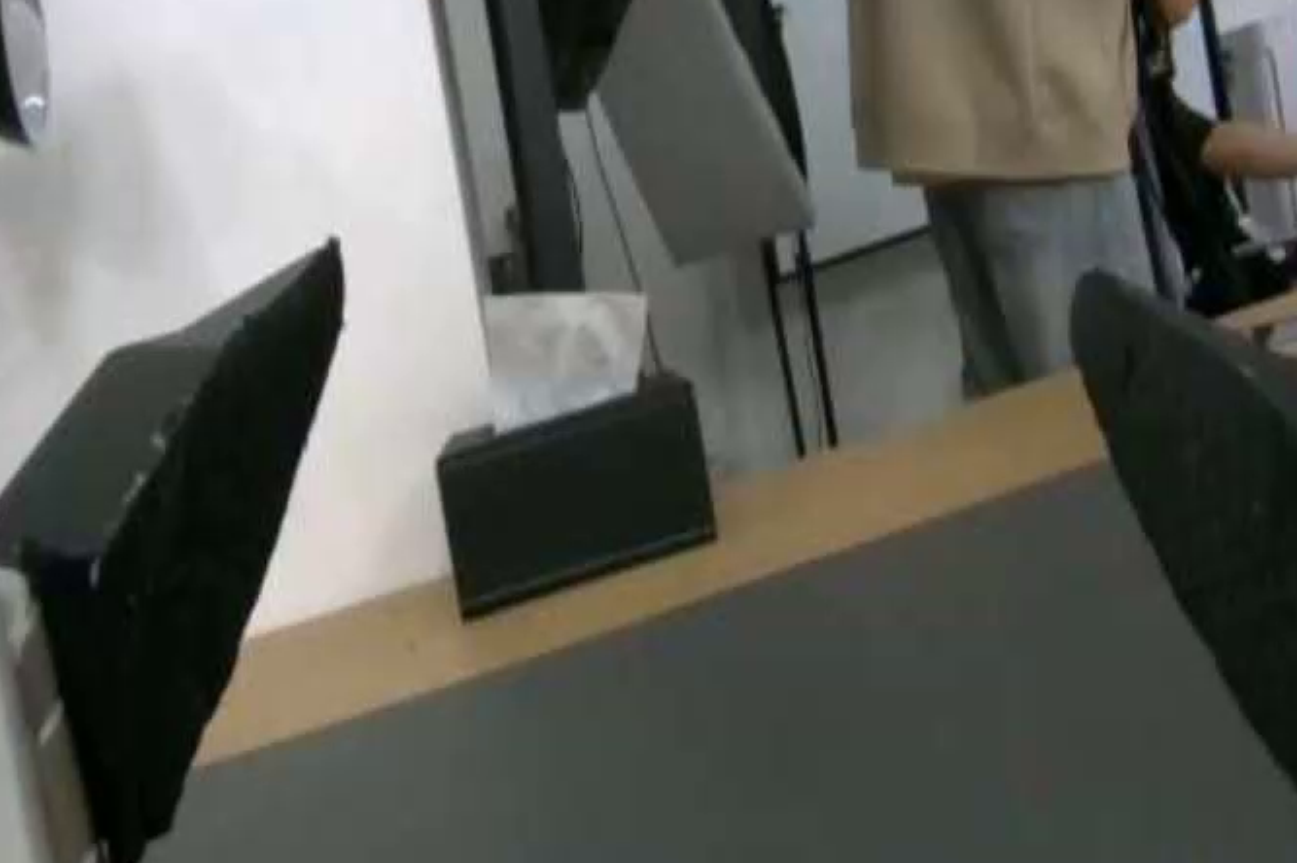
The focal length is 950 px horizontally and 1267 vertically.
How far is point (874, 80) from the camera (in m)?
1.46
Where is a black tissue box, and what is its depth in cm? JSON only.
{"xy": [584, 496], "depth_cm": 70.3}
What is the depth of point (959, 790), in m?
0.35
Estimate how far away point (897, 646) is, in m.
0.46
